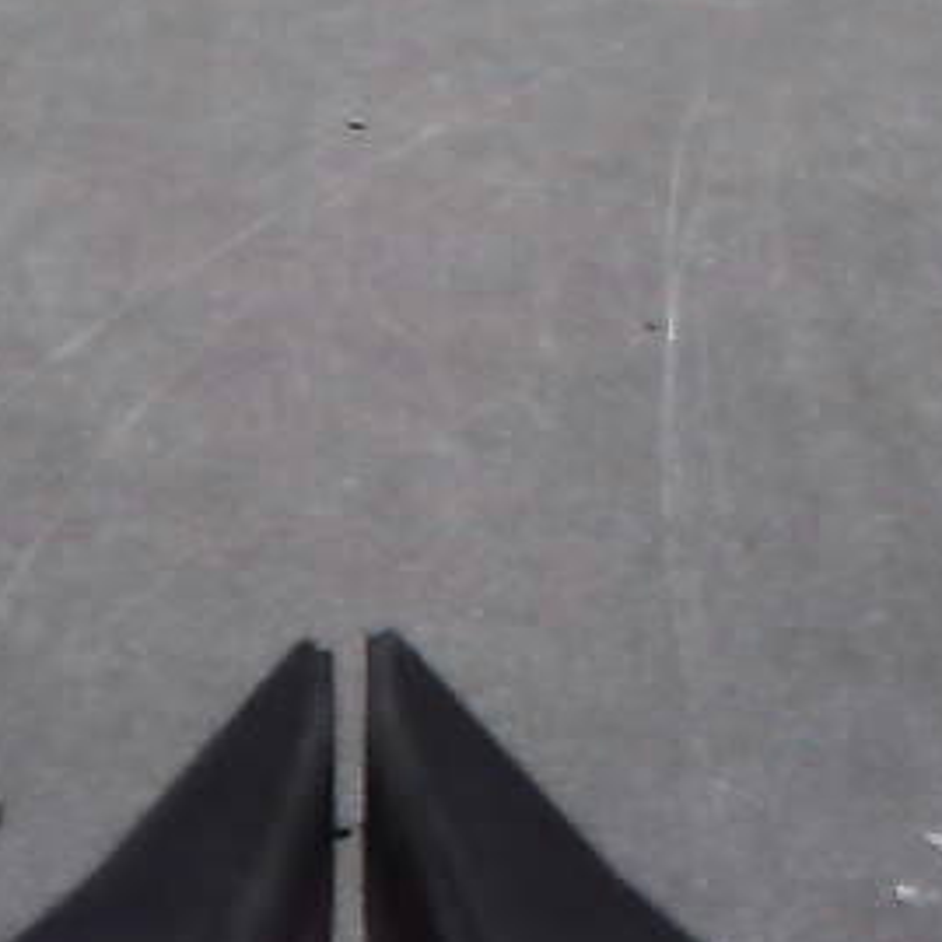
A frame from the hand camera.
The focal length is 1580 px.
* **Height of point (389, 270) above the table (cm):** 0.0
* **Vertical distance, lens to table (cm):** 20.5
